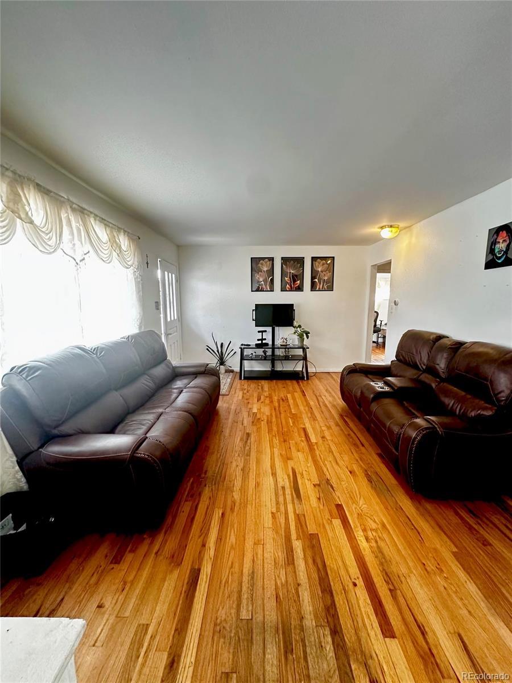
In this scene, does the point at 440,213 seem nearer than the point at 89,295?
No

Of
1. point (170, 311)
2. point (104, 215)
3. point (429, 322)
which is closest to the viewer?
point (104, 215)

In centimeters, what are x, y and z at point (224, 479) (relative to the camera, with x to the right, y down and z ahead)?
(-25, 110, 203)

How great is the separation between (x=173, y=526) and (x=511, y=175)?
3620 millimetres

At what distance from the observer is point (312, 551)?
4.78 ft

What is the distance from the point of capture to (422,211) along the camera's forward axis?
2859mm

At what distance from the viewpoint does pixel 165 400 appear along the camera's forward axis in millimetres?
2445

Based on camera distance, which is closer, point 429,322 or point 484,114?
point 484,114

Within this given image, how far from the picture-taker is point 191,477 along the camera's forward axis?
2057mm

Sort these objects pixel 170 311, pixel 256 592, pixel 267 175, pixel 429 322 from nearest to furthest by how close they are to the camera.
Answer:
pixel 256 592 → pixel 267 175 → pixel 429 322 → pixel 170 311

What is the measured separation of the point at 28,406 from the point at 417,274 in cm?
411

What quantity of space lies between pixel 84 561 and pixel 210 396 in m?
1.55

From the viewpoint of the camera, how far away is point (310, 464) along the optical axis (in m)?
2.21

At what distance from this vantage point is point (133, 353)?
8.62ft

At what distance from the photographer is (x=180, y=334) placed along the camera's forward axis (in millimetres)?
5004

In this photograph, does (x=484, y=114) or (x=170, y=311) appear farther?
(x=170, y=311)

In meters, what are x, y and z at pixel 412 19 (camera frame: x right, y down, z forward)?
(0.56, -1.15, 0.91)

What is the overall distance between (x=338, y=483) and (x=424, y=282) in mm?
2646

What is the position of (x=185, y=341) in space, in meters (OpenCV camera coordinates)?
(-1.42, -0.01, 5.15)

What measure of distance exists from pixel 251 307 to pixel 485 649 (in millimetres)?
4516

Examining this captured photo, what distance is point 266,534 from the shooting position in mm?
1557

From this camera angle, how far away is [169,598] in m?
1.24

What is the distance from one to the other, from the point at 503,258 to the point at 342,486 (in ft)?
7.67
